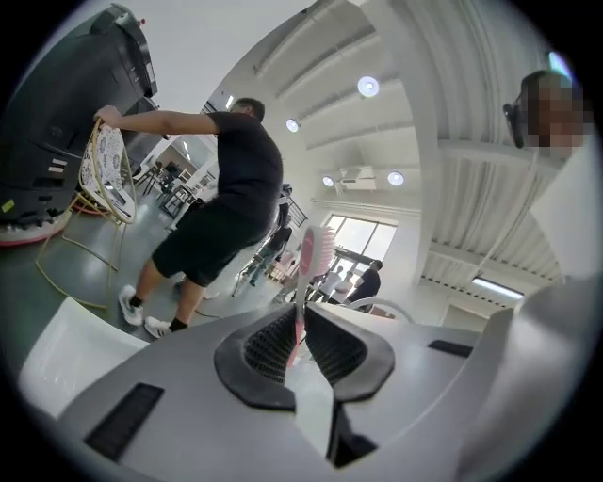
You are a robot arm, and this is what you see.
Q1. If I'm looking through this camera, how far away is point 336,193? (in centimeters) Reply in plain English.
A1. Point 336,193 lies at roughly 704.3 centimeters from the camera.

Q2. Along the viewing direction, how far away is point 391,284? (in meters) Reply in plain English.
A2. In this image, the depth of point 391,284 is roughly 3.812 meters.

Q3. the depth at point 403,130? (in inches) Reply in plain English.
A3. The z-distance from the camera to point 403,130 is 126.1 inches.

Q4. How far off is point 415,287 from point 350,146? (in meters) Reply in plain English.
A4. The distance from point 350,146 to point 415,287 is 5.617 meters.

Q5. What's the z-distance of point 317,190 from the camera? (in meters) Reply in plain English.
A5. The camera sees point 317,190 at a depth of 7.896 meters.

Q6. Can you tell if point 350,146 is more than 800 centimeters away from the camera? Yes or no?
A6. no

